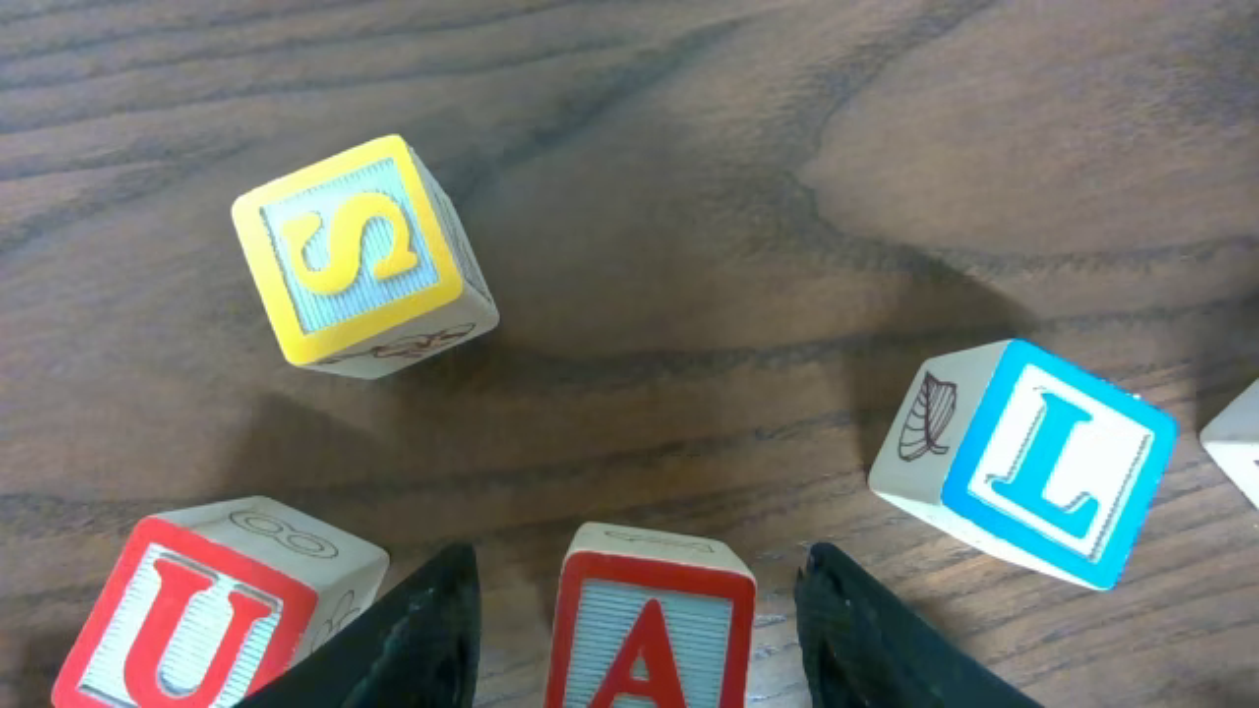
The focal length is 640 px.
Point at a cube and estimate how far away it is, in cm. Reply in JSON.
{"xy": [658, 589], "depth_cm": 9.4}
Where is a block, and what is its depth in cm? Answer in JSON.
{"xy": [1025, 453], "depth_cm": 9.8}
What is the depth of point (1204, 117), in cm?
13.9
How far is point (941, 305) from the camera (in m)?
0.132
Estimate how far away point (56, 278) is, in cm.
13.0
